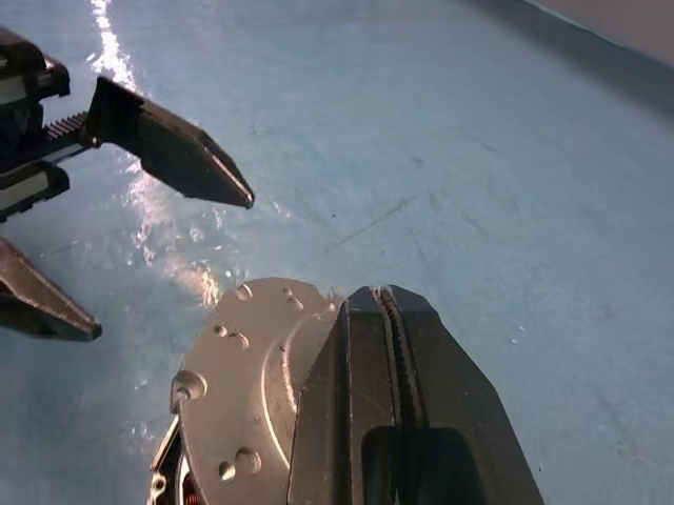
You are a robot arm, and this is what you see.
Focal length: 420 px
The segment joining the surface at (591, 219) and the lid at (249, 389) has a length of 0.279 meters.
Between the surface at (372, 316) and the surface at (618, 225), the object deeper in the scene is the surface at (618, 225).
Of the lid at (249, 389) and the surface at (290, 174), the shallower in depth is the lid at (249, 389).
